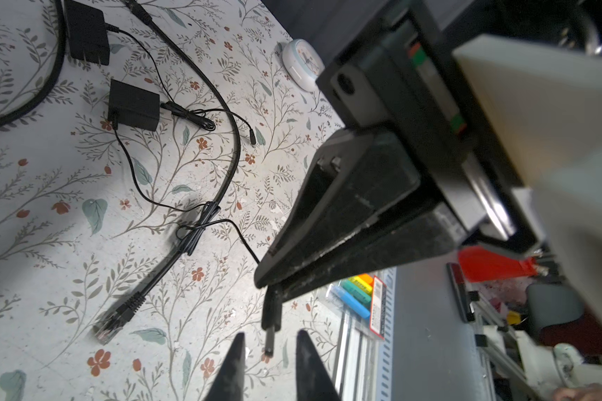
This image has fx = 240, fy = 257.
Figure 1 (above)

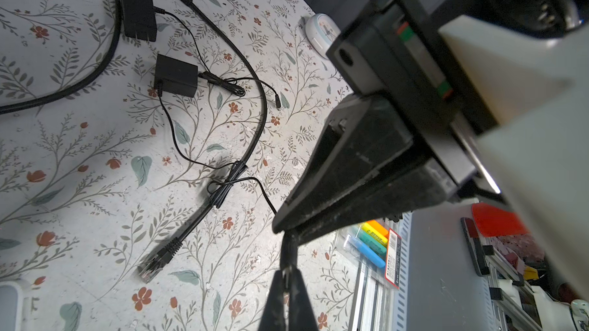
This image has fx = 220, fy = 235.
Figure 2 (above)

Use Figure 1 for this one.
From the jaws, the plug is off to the left as seen in the photo.
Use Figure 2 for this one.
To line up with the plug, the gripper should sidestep left.
